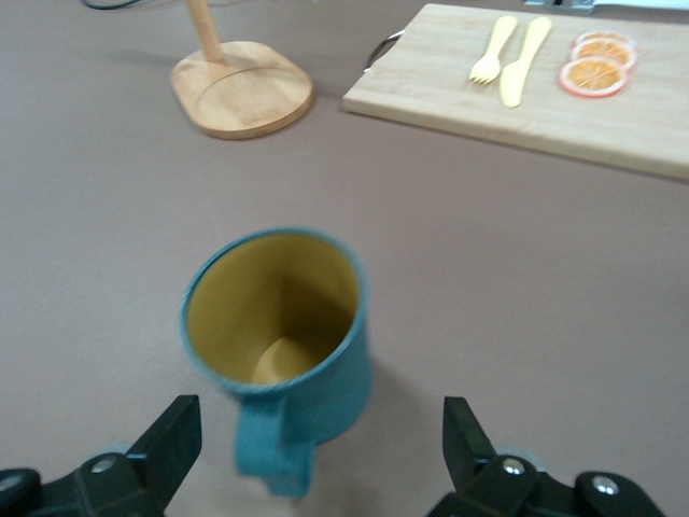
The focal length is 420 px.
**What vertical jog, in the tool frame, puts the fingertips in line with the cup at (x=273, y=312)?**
Move the gripper 26 millimeters up.

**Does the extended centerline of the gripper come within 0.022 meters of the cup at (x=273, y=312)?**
no

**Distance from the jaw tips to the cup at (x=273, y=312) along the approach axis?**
Estimated 84 millimeters.

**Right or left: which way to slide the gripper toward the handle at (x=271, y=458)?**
Left, as far as I can tell.

